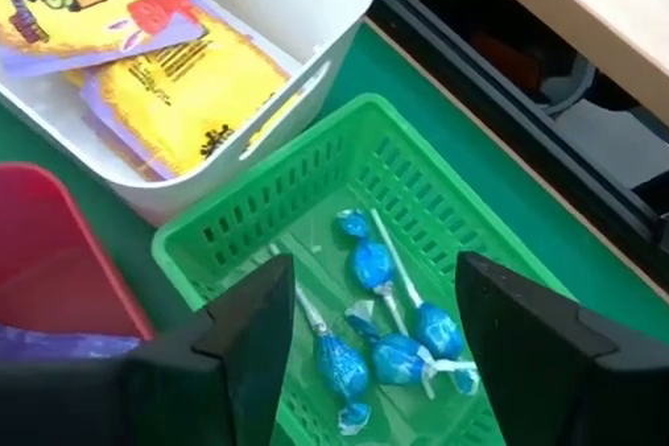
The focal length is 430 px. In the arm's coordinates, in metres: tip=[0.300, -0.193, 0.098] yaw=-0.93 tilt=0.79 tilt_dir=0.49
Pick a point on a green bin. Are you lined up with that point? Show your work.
Green bin: pixel (362, 162)
Going straight down, the gripper lands at: (325, 331)
Offset right in the picture ≈ 0.015 m
Offset up in the picture ≈ 0.079 m
Picture right, in the arm's axes = (cos(yaw), sin(yaw)) = (cos(-0.93), sin(-0.93)) = (0.598, -0.802)
Picture up, in the arm's axes = (-sin(yaw), cos(yaw)) = (0.802, 0.598)
Move = offset right × picture right + offset up × picture up = 0.015 × (0.598, -0.802) + 0.079 × (0.802, 0.598) = (0.072, 0.035) m
New position = tip + move = (0.300, -0.193) + (0.072, 0.035) = (0.372, -0.158) m
Length of the move = √(0.072² + 0.035²) = 0.080 m
Lined up (within 0.02 m)? 0.080 ≥ 0.02, so no
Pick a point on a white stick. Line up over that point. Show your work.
White stick: pixel (376, 215)
Going straight down, the gripper lands at: (325, 331)
Offset right in the picture ≈ 0.025 m
Offset up in the picture ≈ 0.057 m
Picture right, in the arm's axes = (cos(yaw), sin(yaw)) = (cos(-0.93), sin(-0.93)) = (0.598, -0.802)
Picture up, in the arm's axes = (-sin(yaw), cos(yaw)) = (0.802, 0.598)
Move = offset right × picture right + offset up × picture up = 0.025 × (0.598, -0.802) + 0.057 × (0.802, 0.598) = (0.061, 0.014) m
New position = tip + move = (0.300, -0.193) + (0.061, 0.014) = (0.361, -0.179) m
Length of the move = √(0.061² + 0.014²) = 0.063 m
Already lined up (within 0.02 m)? 0.063 ≥ 0.02, so no
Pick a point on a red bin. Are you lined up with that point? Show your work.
Red bin: pixel (12, 267)
Going straight down, the gripper lands at: (325, 331)
Offset right in the picture ≈ -0.134 m
Offset up in the picture ≈ 0.021 m
Picture right, in the arm's axes = (cos(yaw), sin(yaw)) = (cos(-0.93), sin(-0.93)) = (0.598, -0.802)
Picture up, in the arm's axes = (-sin(yaw), cos(yaw)) = (0.802, 0.598)
Move = offset right × picture right + offset up × picture up = -0.134 × (0.598, -0.802) + 0.021 × (0.802, 0.598) = (-0.063, 0.120) m
New position = tip + move = (0.300, -0.193) + (-0.063, 0.120) = (0.237, -0.073) m
Length of the move = √((-0.063)² + 0.120²) = 0.136 m
Lined up (within 0.02 m)? 0.136 ≥ 0.02, so no
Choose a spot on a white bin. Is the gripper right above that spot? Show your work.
White bin: pixel (302, 5)
Going straight down, the gripper lands at: (325, 331)
Offset right in the picture ≈ -0.019 m
Offset up in the picture ≈ 0.145 m
Picture right, in the arm's axes = (cos(yaw), sin(yaw)) = (cos(-0.93), sin(-0.93)) = (0.598, -0.802)
Picture up, in the arm's axes = (-sin(yaw), cos(yaw)) = (0.802, 0.598)
Move = offset right × picture right + offset up × picture up = -0.019 × (0.598, -0.802) + 0.145 × (0.802, 0.598) = (0.105, 0.102) m
New position = tip + move = (0.300, -0.193) + (0.105, 0.102) = (0.405, -0.091) m
Length of the move = √(0.105² + 0.102²) = 0.146 m
Lined up (within 0.02 m)? 0.146 ≥ 0.02, so no
